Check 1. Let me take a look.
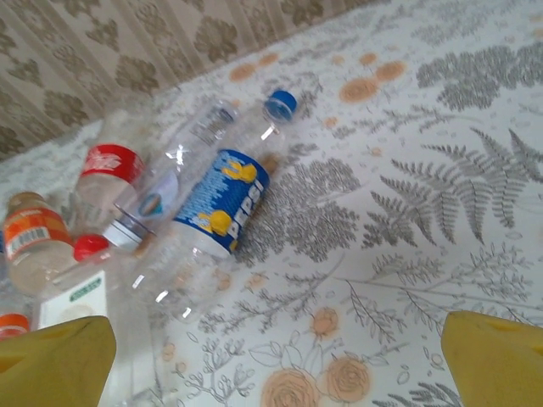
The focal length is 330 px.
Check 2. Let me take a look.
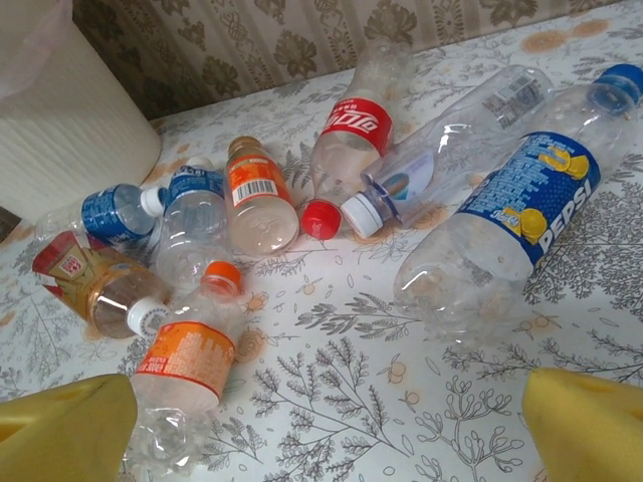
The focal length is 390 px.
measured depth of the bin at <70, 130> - 45.9 cm
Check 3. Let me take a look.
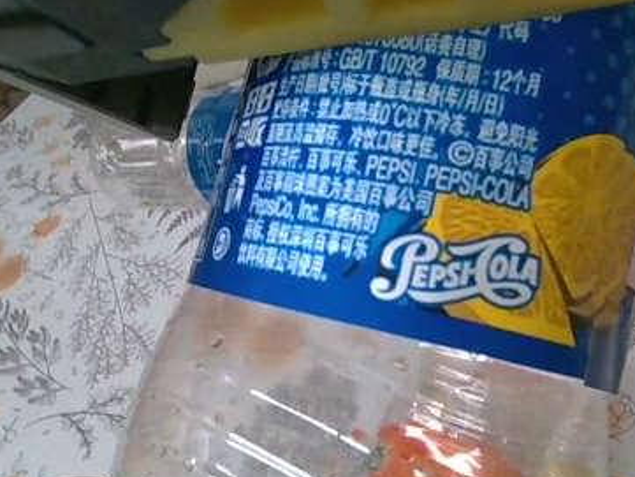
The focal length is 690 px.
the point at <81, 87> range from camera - 8.9 cm
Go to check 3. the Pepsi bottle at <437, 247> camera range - 6.6 cm
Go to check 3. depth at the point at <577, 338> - 6.8 cm
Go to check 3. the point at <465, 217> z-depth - 6.6 cm
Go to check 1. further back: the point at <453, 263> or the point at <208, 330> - the point at <208, 330>
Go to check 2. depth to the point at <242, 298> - 33.7 cm
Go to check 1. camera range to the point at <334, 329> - 23.2 cm
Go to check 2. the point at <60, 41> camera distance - 43.1 cm
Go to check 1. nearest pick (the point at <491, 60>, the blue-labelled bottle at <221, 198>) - the blue-labelled bottle at <221, 198>
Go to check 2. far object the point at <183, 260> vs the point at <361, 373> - the point at <183, 260>
